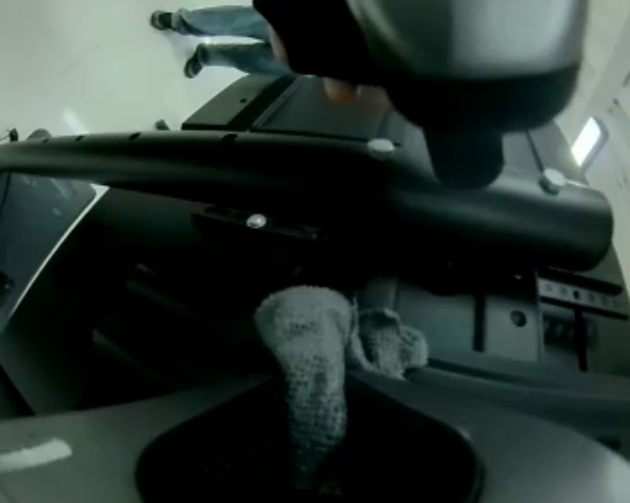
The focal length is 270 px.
Can you tell me which is farther away, the cloth @ (307, 357) or the point @ (281, 179)?
the point @ (281, 179)
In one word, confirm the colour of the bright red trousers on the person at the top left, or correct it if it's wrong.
Blue
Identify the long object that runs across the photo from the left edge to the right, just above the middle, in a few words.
A black tube-shaped bar
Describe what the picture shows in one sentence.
A grey textured cloth lies bunched up below a long black bar among dark equipment, with a person's legs on a pale floor at the top left.
